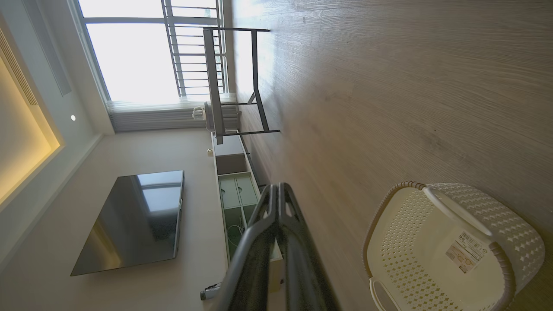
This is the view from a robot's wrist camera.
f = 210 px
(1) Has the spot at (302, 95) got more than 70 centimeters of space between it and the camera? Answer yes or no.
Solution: Yes
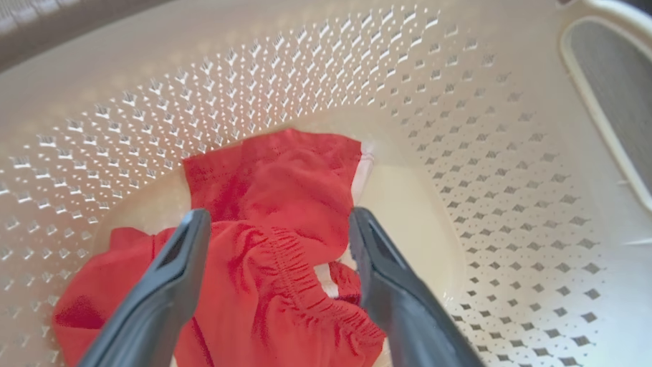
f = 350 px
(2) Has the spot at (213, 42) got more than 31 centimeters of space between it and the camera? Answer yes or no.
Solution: No
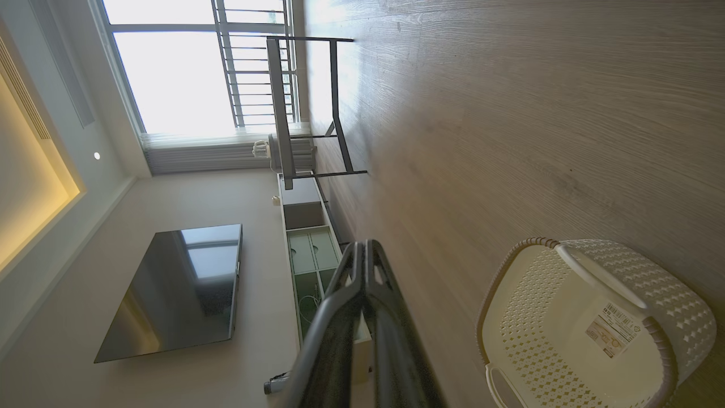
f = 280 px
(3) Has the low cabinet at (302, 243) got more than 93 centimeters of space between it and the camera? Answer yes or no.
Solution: Yes
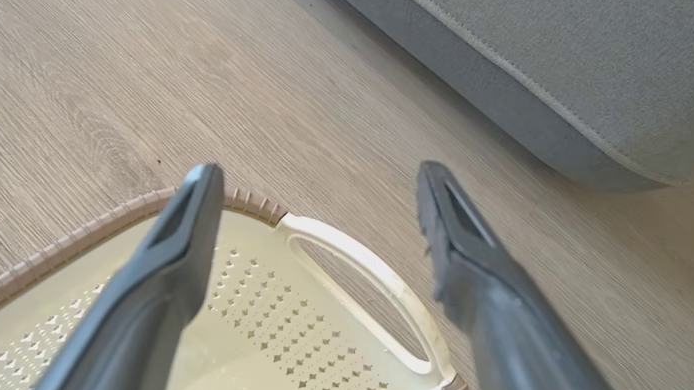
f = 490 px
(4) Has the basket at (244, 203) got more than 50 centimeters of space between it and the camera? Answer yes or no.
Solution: No
